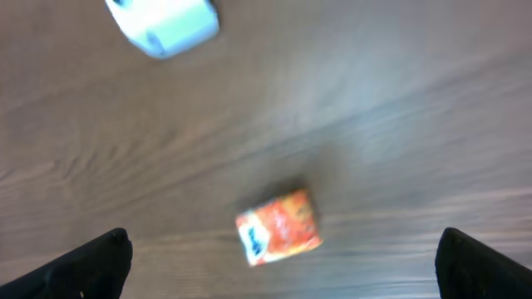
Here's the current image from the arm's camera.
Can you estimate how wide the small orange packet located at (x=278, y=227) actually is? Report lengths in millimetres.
75 millimetres
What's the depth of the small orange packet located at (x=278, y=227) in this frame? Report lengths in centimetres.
26 centimetres
